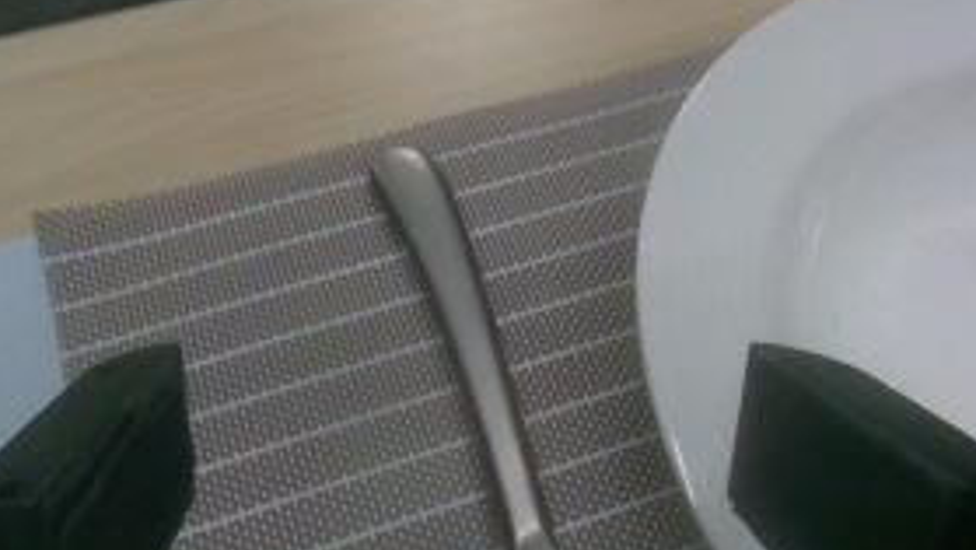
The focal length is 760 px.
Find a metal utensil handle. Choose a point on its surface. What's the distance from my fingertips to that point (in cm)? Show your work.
Where the fingertips would meet: pixel (453, 390), depth ≈ 11.4 cm
Metal utensil handle: pixel (407, 176), depth ≈ 19.5 cm
Ahead = object depth - fingertip depth = 19.5 - 11.4 = 8.1 cm
Right of the fingertips ≈ -0.5 cm
Down from the fingertips ≈ -4.9 cm
Total distance = √(ahead² + right² + down²) = √(8.1² + (-0.5)² + (-4.9)²) = 9.5 cm
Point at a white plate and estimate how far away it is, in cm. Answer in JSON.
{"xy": [886, 225], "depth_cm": 18.1}
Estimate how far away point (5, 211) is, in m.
0.223
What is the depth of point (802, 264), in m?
0.169
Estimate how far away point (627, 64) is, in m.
0.239
